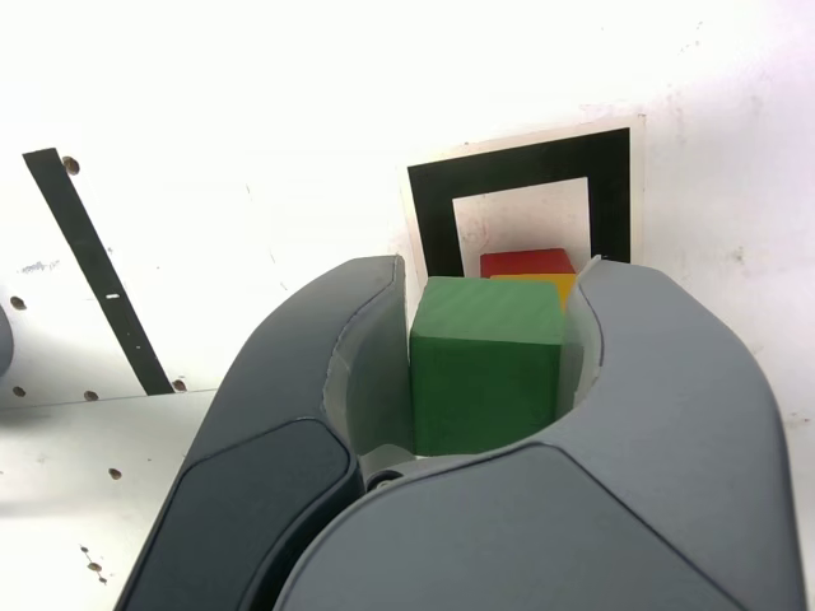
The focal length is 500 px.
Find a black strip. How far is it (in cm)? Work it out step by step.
Pixel: (96, 267)
Edge pixels: (38, 152), (159, 394)
Span in pixels = sqrt((159 - 38)^2 + (394 - 152)^2) = 271 px
Actual span: about 14.8 cm
Distance from the camera = focal length * actual span / span in pixels = 500 * 14.8 / 271 = 27.3 cm
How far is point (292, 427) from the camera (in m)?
0.07
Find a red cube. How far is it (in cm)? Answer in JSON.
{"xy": [525, 262], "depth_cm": 22.9}
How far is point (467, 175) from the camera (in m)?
0.23
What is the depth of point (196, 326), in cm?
28.2
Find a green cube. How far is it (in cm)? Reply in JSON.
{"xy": [487, 363], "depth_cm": 11.1}
